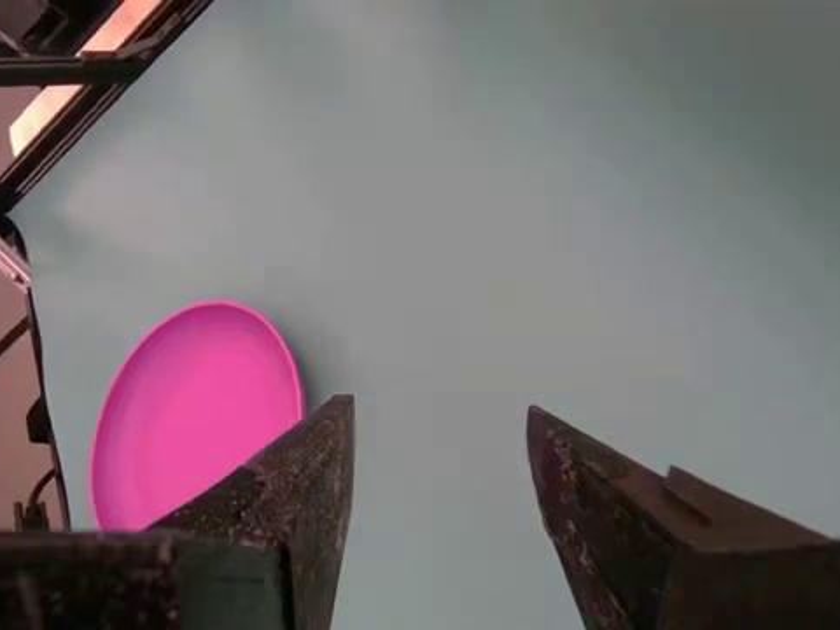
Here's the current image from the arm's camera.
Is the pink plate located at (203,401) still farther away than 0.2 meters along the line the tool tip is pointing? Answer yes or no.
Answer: Yes.
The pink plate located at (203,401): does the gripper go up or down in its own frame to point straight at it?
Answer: For pointing at the pink plate located at (203,401), the required vertical shift in the end effector's frame is down.
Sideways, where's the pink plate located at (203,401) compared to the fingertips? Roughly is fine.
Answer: For the pink plate located at (203,401): 14 centimeters left.
